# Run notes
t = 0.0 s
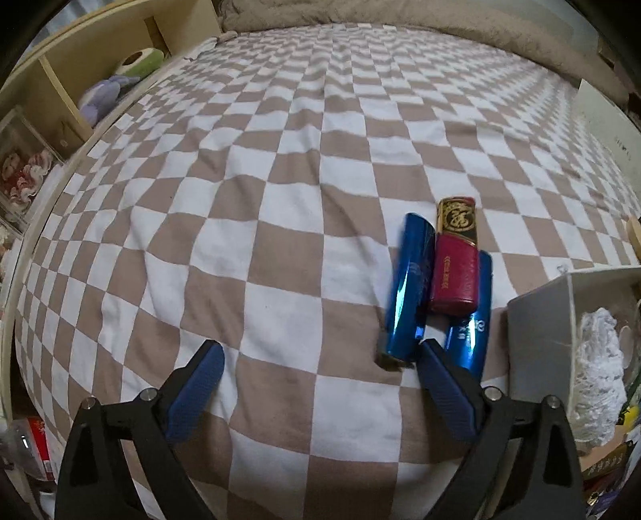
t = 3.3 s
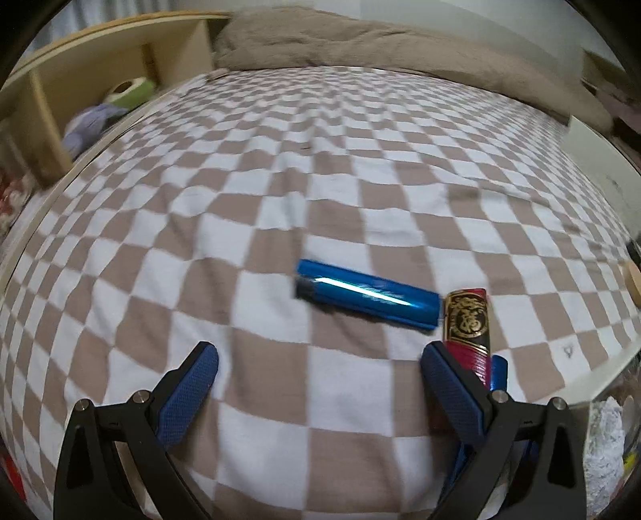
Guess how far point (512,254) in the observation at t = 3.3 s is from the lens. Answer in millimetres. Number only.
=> 147
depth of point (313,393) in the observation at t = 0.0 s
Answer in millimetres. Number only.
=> 96
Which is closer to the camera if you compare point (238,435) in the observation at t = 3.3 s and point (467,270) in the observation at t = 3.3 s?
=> point (238,435) in the observation at t = 3.3 s
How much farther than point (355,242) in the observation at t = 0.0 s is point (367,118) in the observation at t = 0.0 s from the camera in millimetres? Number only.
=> 60
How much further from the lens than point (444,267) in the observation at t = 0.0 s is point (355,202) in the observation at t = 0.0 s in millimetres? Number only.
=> 39
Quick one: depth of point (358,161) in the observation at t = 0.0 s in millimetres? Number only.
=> 164
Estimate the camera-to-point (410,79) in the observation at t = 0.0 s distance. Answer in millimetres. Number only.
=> 246
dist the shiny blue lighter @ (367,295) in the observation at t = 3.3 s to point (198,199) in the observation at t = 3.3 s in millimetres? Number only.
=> 150
